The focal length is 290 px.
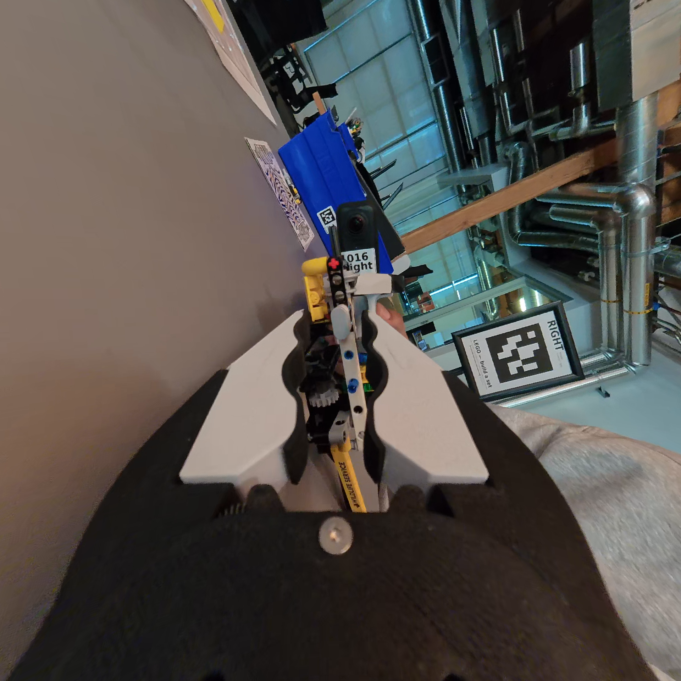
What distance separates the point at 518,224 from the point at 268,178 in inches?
174.54

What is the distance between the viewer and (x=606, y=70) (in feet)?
6.44

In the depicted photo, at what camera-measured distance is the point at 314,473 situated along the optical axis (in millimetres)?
200

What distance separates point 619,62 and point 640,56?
10.1 centimetres

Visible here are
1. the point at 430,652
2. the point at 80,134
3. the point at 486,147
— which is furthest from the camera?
the point at 486,147

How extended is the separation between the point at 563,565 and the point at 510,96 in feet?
17.26

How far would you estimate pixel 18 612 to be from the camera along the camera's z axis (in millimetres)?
62

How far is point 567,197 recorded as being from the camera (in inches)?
102.35

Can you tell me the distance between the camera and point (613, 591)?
10.22 inches

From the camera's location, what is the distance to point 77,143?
12.0 cm

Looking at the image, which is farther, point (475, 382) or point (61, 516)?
point (475, 382)

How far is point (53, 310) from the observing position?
90 millimetres

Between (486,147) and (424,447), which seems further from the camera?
(486,147)

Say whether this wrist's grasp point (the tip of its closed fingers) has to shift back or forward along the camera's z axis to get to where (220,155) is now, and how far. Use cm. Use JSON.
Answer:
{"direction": "forward", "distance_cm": 10.1}

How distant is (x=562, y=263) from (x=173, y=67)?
4.51 m

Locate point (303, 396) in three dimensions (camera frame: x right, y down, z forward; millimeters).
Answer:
(-22, 34, 172)

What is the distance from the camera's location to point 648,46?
1.76m

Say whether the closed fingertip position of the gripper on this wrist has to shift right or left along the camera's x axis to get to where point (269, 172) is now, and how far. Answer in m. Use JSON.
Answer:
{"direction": "left", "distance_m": 0.095}

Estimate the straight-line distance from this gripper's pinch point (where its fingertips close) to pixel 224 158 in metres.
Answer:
0.21

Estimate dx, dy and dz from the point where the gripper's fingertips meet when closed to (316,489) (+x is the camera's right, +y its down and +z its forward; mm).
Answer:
(-17, 116, 43)

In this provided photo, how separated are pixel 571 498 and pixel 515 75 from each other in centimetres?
506.1

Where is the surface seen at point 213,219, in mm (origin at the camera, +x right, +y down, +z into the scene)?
(-90, -86, 201)

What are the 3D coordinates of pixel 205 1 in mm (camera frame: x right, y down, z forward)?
(-187, -469, 396)

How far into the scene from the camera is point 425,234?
285.3cm

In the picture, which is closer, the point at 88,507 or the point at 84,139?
the point at 88,507

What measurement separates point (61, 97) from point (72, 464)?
15.1 centimetres

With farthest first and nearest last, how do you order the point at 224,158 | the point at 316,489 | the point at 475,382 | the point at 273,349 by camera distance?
the point at 475,382 > the point at 224,158 > the point at 316,489 > the point at 273,349
